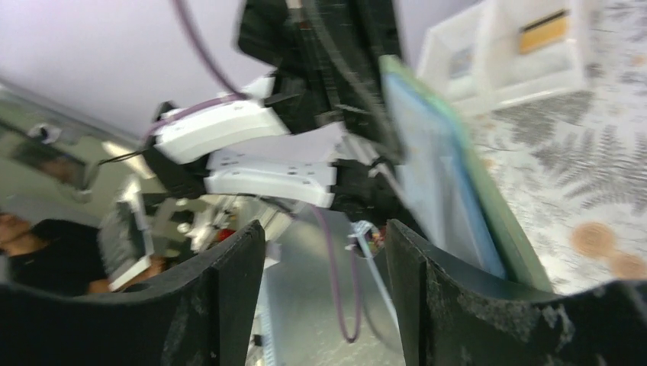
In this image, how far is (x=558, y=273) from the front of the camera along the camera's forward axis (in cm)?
36.9

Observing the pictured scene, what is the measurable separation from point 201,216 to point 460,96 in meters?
1.20

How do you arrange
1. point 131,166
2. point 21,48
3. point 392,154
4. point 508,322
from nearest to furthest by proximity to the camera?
1. point 508,322
2. point 392,154
3. point 21,48
4. point 131,166

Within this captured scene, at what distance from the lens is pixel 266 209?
1078 millimetres

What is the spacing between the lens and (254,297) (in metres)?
0.13

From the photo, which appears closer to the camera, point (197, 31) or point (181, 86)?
point (197, 31)

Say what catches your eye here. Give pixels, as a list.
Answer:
- white plastic tray [526, 72]

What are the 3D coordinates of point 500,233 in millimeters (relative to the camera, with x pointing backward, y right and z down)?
(-119, 63, 17)

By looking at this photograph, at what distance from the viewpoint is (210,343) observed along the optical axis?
0.267ft

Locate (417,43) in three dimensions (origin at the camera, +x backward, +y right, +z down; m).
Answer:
(-0.753, 0.209, -0.328)

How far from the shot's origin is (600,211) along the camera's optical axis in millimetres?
359

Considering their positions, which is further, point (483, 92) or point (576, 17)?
point (483, 92)

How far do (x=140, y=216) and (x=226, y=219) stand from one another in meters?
0.73

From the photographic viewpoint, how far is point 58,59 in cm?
61.4

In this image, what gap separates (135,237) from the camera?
2.156ft

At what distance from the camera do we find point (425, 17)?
2.373 feet

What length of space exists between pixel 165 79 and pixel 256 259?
26.57 inches

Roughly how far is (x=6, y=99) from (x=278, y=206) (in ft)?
1.94
